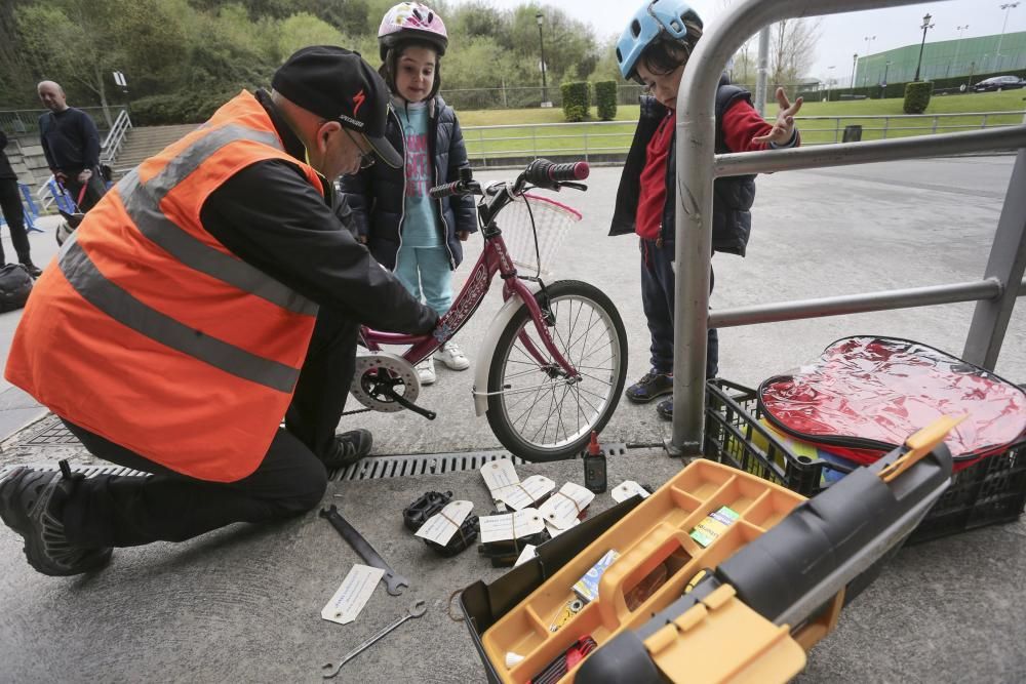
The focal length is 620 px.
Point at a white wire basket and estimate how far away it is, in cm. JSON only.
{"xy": [544, 227], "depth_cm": 149.0}
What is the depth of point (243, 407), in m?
1.157
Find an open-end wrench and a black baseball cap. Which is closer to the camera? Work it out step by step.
Open-end wrench: at (365, 550), depth ≈ 125.7 cm
Black baseball cap: at (340, 92), depth ≈ 113.6 cm
Comparison: 113.6 < 125.7
Answer: black baseball cap
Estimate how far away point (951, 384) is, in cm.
118.3
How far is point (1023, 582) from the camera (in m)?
1.052
